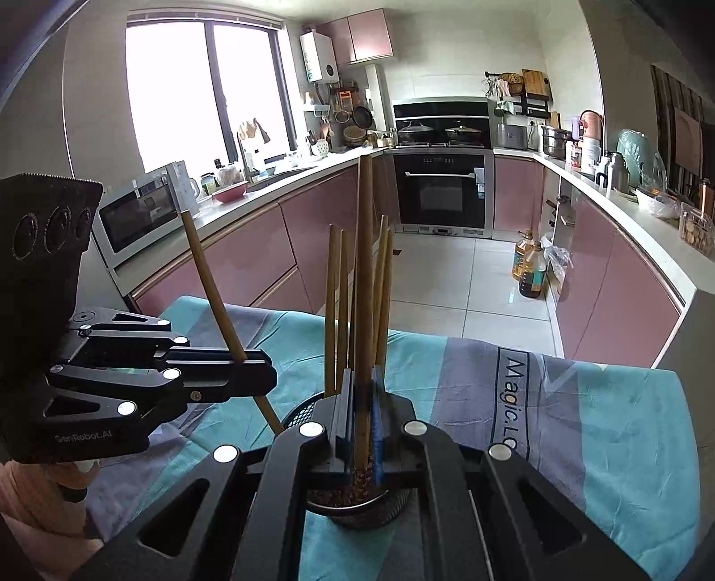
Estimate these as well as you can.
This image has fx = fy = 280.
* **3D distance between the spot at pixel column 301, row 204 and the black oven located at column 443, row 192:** 4.4 feet
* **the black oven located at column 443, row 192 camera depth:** 6.6 feet
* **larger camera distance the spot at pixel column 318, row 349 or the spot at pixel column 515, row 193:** the spot at pixel column 515, row 193
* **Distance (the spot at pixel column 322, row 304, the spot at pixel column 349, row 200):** 2.3 feet
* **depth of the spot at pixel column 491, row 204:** 6.2 feet
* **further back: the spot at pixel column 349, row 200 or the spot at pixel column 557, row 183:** the spot at pixel column 349, row 200
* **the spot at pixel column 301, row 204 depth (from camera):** 3.9 feet
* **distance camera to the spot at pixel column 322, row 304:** 4.9 feet
